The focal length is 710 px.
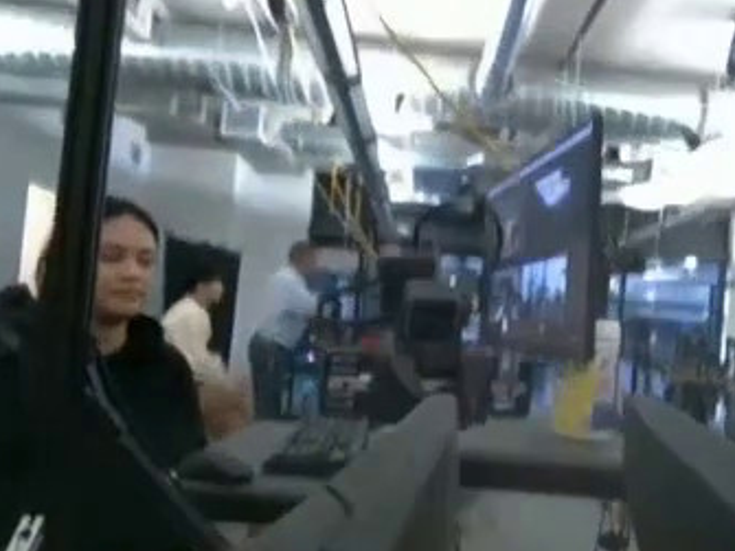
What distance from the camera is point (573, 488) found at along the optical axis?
3.403 ft

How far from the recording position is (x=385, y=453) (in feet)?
0.267

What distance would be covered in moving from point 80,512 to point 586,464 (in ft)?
2.234

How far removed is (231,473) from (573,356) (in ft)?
1.751

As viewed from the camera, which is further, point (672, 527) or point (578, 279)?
point (578, 279)

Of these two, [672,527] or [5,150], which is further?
[5,150]

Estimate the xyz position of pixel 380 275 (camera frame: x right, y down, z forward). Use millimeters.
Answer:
(15, 0, 657)

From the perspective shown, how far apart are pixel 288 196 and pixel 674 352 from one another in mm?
2972

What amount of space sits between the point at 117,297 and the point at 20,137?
4.196 meters

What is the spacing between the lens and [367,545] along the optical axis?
6.1 cm

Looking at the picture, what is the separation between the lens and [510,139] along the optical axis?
15.150 feet

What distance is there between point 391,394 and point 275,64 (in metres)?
4.145

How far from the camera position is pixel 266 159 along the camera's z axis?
509.2cm

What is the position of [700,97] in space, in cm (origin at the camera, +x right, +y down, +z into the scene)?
(217.6, -116.9, 441.0)

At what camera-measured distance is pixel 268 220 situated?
5.073m

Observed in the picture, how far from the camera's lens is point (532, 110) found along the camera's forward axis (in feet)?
15.019

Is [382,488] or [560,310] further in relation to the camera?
[560,310]

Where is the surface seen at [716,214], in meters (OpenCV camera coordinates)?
(2.545, -0.456, 4.889)

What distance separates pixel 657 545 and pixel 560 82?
15.764 ft

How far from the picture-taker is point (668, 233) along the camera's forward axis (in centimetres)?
500.2

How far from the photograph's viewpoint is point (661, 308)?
16.329 feet

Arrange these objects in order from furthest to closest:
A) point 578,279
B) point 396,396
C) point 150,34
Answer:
point 150,34 > point 578,279 > point 396,396

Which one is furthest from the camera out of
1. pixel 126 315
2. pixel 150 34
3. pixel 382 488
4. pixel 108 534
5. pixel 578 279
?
pixel 150 34
